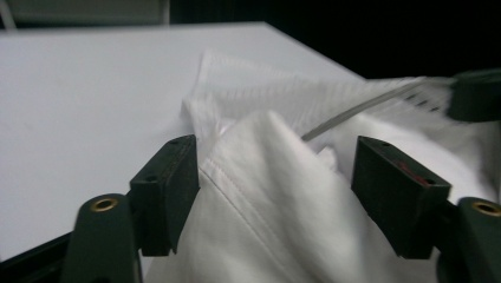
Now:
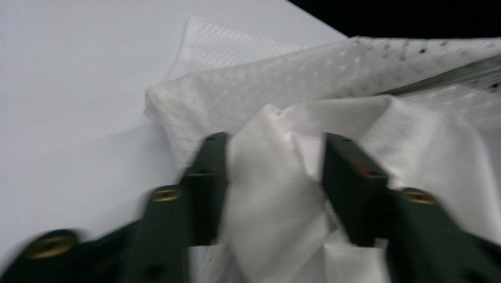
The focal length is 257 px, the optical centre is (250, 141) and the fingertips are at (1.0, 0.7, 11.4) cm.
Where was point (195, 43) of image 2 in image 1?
[210, 69]
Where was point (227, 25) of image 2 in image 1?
[236, 57]
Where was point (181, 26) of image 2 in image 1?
[197, 58]
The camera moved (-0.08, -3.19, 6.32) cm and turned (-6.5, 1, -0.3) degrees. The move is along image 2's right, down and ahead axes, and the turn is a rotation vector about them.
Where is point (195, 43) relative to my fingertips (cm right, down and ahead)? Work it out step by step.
Match in image 1: (210, 69)
Lens distortion: small
With the camera's turn undone = (210, 69) rotated by (6.5, -1, 0.3) degrees = (204, 36)
Parallax in x = 204 − 195 = 9 px, too small to triangulate
Estimated depth ≈ 27.0 cm
Right of the camera = (x − centre x) × depth / focal length = (195 − 250) × 27.0 / 257 = -5.8 cm
Down from the camera = (y − centre y) × depth / focal length = (43 − 141) × 27.0 / 257 = -10.3 cm
Offset = (right, down, depth) − fingertips = (-5.8, -10.3, 27.0) − (1.0, 0.7, 11.4) = (-6.8, -11.0, 15.6) cm
Is that point where the fingertips would close? no
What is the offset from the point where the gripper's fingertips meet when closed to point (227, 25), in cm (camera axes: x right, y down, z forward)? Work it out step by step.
Match in image 1: (236, 57)
Lens distortion: small
With the camera's turn undone = (236, 57) rotated by (6.5, -1, 0.3) degrees = (231, 23)
Parallax in x = 231 − 227 = 4 px, too small to triangulate
Estimated depth ≈ 31.9 cm
Right of the camera ≈ -2.9 cm
Down from the camera ≈ -14.6 cm
Offset = (right, down, depth) − fingertips = (-2.9, -14.6, 31.9) − (1.0, 0.7, 11.4) = (-3.9, -15.3, 20.5) cm
Is that point where the fingertips would close? no
